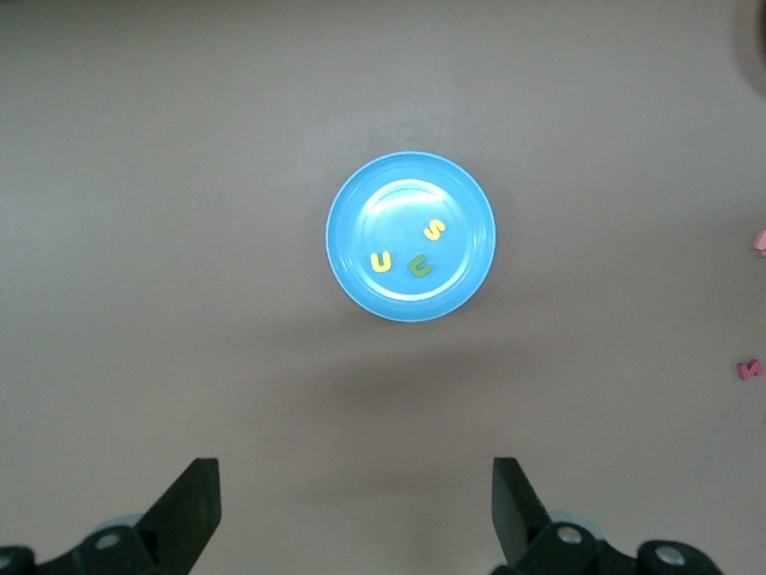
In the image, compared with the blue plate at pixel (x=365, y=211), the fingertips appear lower.
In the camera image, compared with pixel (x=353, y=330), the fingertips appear lower.
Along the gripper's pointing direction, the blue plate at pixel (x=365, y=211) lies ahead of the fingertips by 40 cm.
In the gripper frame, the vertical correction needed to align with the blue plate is 12 cm up.
